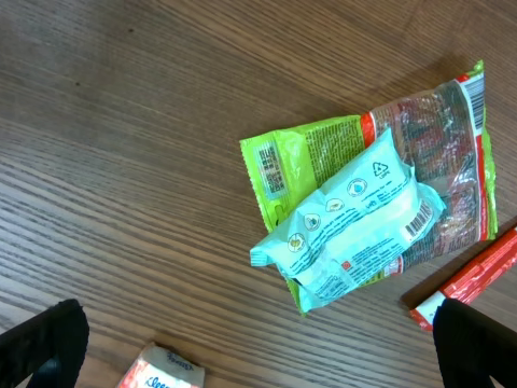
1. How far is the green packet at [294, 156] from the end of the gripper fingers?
0.153 m
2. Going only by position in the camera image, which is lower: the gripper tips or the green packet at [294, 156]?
the gripper tips
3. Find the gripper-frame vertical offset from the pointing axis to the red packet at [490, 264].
down: 0.108 m
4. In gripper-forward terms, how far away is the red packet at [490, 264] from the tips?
0.165 m
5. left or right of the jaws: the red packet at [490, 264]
right
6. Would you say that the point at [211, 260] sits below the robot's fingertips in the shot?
no
